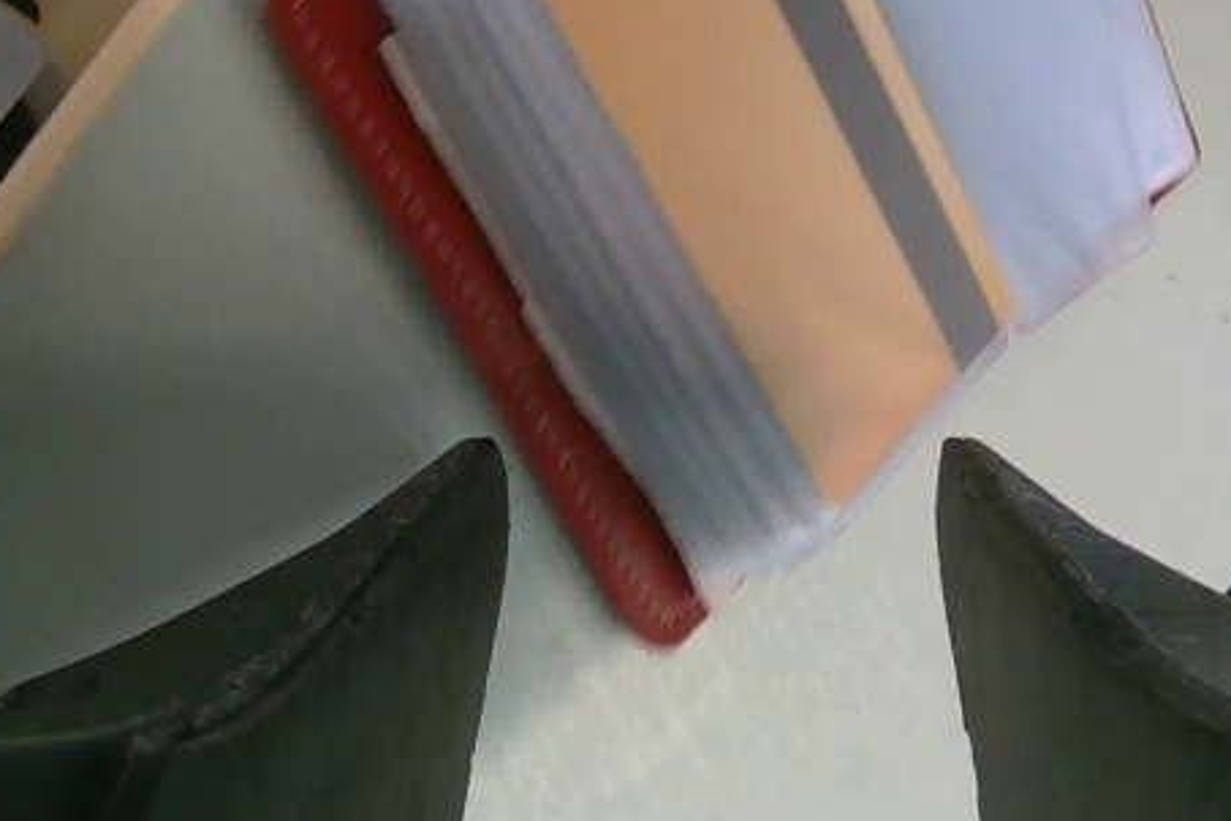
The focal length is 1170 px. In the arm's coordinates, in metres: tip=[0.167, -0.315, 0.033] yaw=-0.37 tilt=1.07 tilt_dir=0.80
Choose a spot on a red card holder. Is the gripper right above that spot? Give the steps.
Red card holder: at (330, 23)
Spot straight below the gripper: (676, 463)
Error right in the picture ≈ -0.044 m
Error up in the picture ≈ 0.056 m
Picture right, in the arm's axes = (cos(yaw), sin(yaw)) = (cos(-0.37), sin(-0.37)) = (0.932, -0.362)
Picture up, in the arm's axes = (-sin(yaw), cos(yaw)) = (0.362, 0.932)
Move = error right × picture right + error up × picture up = -0.044 × (0.932, -0.362) + 0.056 × (0.362, 0.932) = (-0.021, 0.068) m
Goal = tip + move = (0.167, -0.315) + (-0.021, 0.068) = (0.146, -0.247) m
Length of the move = √((-0.021)² + 0.068²) = 0.071 m
Lined up (within 0.02 m)? 0.071 ≥ 0.02, so no
